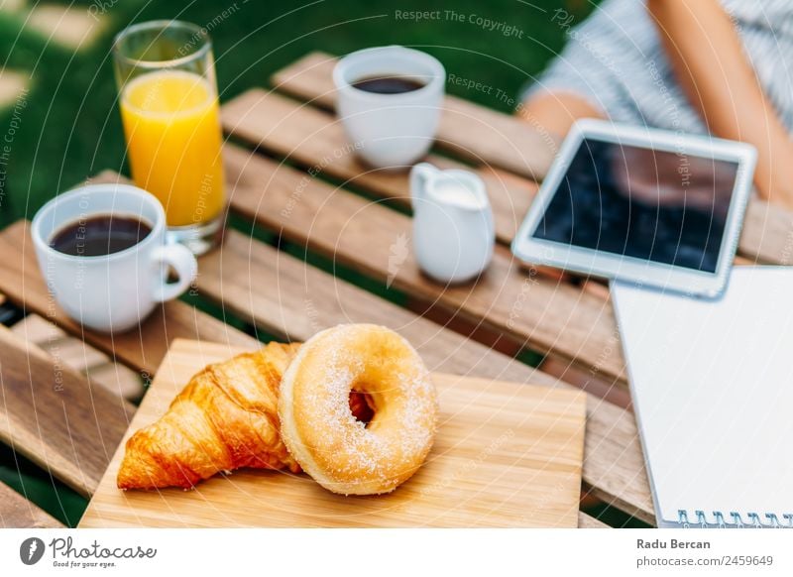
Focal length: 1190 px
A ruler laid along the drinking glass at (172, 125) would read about 159 mm.
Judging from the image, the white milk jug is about 74 mm long.
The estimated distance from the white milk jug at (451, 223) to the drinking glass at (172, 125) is 195 mm.
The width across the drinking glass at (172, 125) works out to 64 mm.
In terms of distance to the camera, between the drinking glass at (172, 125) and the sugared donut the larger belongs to the drinking glass.
